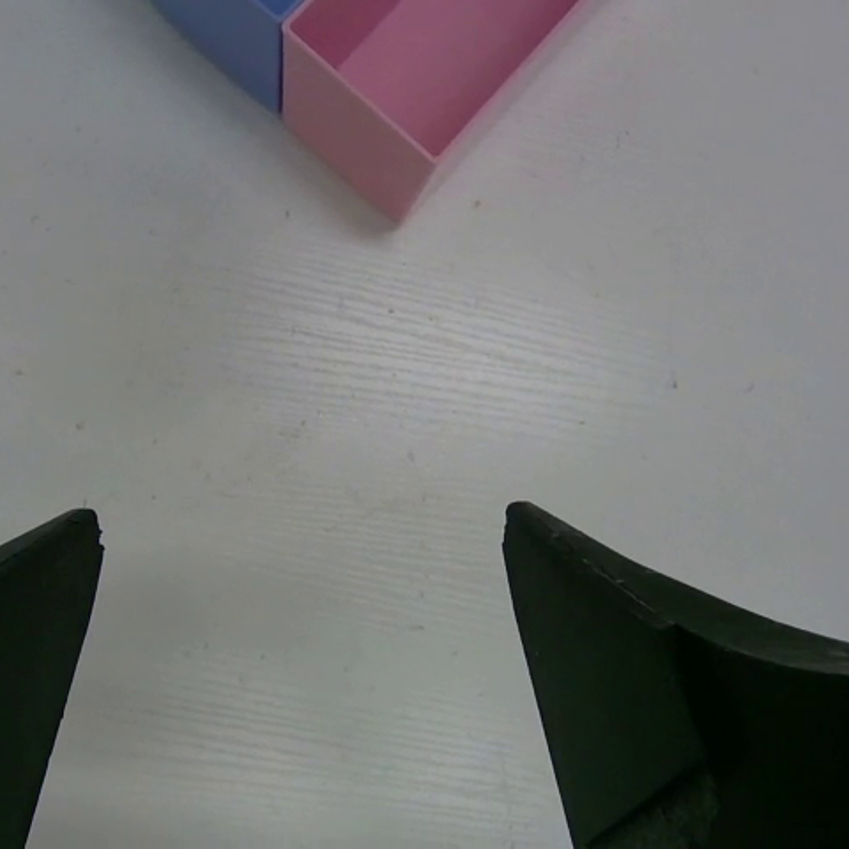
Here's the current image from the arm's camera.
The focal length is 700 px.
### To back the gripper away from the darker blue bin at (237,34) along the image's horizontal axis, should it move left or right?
right

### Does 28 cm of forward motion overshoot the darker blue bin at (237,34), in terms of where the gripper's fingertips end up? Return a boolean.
true

